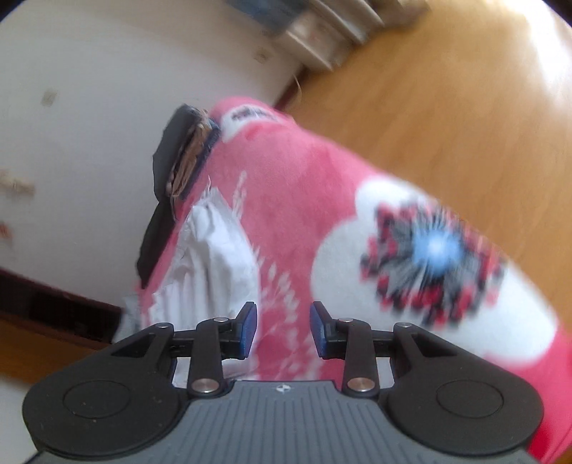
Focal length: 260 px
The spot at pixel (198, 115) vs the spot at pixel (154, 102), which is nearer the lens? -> The spot at pixel (198, 115)
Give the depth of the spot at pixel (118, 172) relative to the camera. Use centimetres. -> 132.9 centimeters
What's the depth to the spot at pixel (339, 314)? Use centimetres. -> 22.8 centimeters
